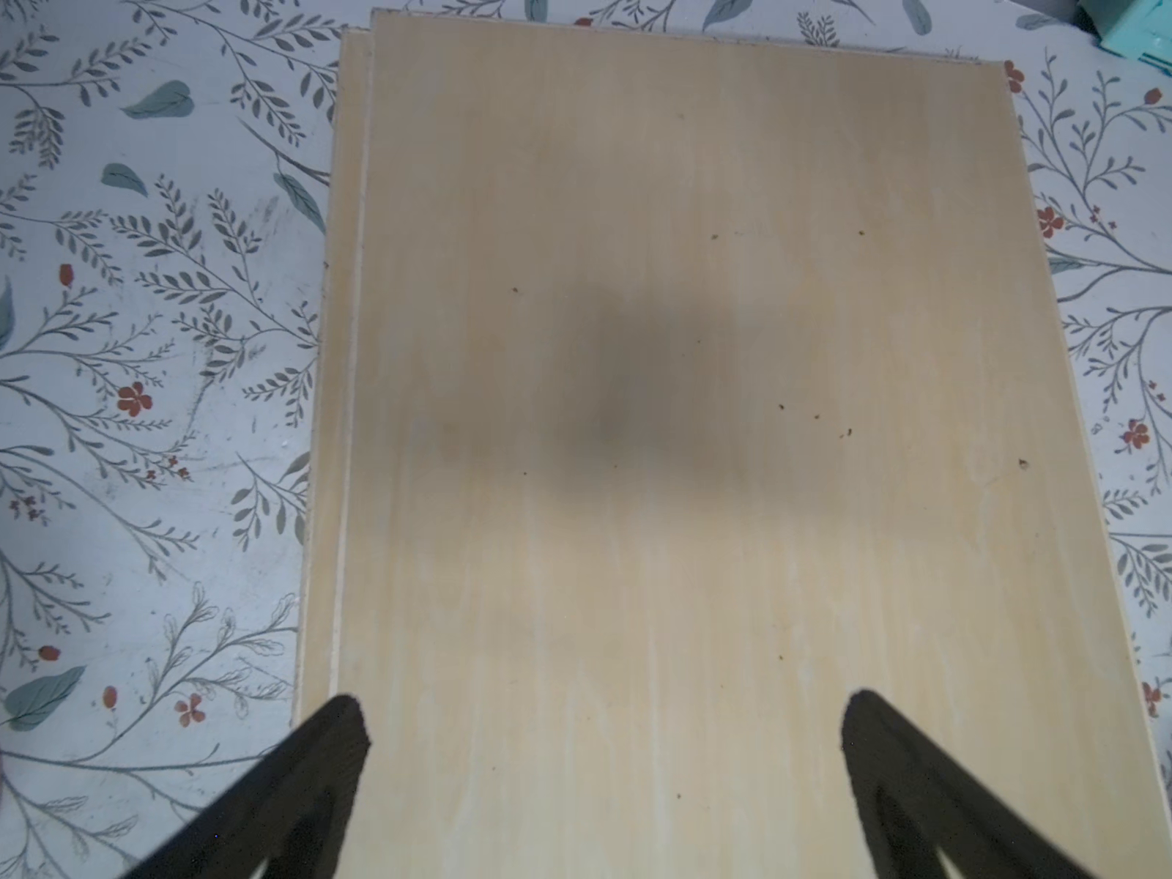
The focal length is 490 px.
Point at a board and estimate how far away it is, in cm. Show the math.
Location: (705, 477)
Opposite edges: (313, 444), (1084, 445)
Span in the image = sqrt((1084 - 313)^2 + (445 - 444)^2) = 771 px
True span ≈ 29.8 cm
Depth = focal length * true span / span in the image = 490 * 29.8 / 771 = 18.9 cm
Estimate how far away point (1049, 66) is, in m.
0.259
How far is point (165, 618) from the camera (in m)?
0.209
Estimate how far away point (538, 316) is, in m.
0.189
